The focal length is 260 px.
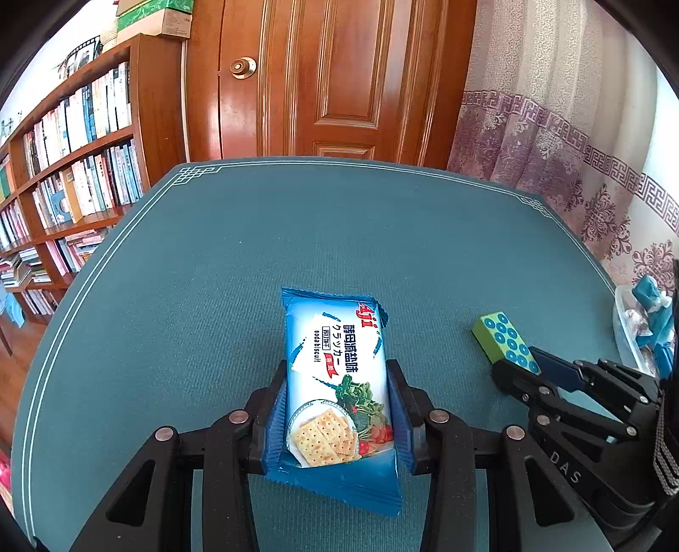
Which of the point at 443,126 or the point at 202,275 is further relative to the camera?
the point at 443,126

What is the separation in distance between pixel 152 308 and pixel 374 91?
0.772 m

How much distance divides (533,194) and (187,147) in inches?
38.65

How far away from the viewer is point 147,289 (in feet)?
0.590

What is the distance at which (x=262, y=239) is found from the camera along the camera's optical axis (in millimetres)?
233

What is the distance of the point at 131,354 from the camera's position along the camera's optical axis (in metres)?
0.139

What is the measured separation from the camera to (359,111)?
62.4 cm

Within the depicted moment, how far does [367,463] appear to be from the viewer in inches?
3.45

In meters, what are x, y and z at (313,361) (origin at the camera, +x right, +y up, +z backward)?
(-0.012, -0.027, -0.109)

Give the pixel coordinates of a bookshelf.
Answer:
(77, 170)

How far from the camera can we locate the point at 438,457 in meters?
0.064

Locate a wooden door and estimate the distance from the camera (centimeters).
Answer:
(331, 77), 53.9 centimeters

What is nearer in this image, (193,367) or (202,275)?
(193,367)

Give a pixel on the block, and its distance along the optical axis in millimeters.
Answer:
[505,342], 154 millimeters

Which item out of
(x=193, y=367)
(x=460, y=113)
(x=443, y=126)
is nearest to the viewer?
(x=193, y=367)

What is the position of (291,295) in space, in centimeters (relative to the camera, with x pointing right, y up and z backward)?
(-2.5, 0.1, -13.2)

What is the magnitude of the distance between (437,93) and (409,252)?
2.318ft

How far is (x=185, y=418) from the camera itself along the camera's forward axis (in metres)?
0.120

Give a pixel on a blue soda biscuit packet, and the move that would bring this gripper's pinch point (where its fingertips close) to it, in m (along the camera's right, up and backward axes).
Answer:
(340, 382), offset (0.000, 0.000, 0.027)

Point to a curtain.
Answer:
(573, 149)

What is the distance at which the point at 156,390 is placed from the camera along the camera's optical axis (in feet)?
0.417

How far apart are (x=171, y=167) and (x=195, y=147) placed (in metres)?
0.123
